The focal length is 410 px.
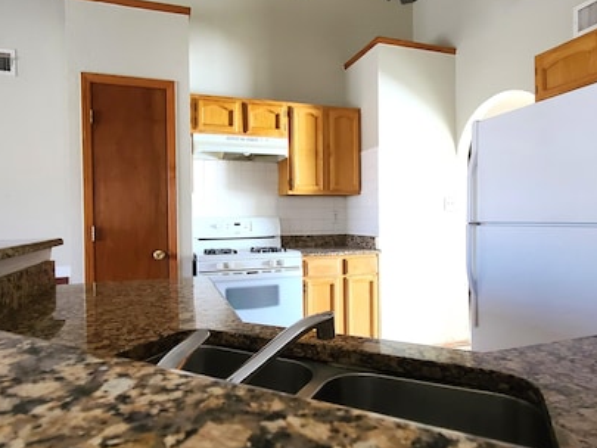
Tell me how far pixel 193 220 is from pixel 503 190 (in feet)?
7.98

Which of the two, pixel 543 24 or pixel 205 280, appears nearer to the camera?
pixel 205 280

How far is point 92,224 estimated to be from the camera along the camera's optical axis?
2.70m

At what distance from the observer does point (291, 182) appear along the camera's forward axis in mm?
3521

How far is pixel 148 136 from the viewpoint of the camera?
2.86 m

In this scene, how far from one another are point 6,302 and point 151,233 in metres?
1.67

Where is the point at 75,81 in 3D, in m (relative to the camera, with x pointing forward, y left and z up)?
(2.67, 1.43, 0.92)

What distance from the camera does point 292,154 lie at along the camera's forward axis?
352cm

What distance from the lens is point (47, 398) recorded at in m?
0.28

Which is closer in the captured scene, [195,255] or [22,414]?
[22,414]

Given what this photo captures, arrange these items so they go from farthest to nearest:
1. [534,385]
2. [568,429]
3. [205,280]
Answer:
[205,280], [534,385], [568,429]

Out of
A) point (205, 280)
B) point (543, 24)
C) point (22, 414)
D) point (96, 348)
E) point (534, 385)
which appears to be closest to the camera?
point (22, 414)

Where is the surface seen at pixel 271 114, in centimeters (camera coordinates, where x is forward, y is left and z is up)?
(347, 22, 92)

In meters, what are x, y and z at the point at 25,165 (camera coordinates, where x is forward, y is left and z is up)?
(3.17, 2.09, 0.44)

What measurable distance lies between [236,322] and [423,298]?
2.82 m

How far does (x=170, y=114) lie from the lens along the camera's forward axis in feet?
9.50

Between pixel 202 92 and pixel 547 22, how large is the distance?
8.71ft

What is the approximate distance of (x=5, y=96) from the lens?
3119 mm

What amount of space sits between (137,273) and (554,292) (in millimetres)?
2429

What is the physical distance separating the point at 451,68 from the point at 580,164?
2316 mm

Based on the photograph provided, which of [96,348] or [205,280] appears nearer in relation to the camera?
[96,348]

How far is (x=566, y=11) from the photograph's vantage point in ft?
8.73

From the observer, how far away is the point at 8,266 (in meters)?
1.26
